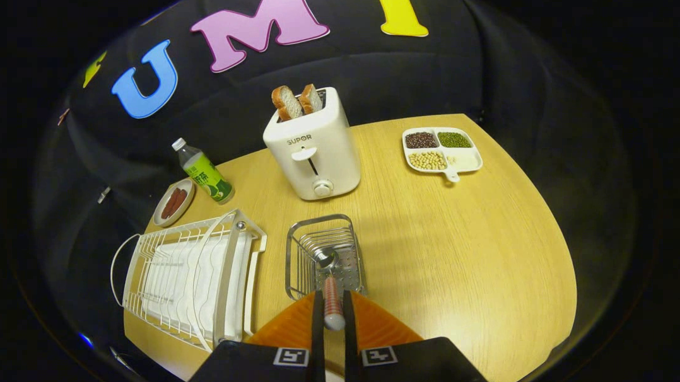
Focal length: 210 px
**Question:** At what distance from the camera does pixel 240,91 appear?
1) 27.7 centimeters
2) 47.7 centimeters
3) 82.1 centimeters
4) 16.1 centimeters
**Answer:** 2) 47.7 centimeters

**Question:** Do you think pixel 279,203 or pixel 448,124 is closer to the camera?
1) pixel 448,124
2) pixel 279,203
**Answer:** 2) pixel 279,203

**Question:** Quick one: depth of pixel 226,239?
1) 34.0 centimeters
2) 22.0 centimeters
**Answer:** 1) 34.0 centimeters

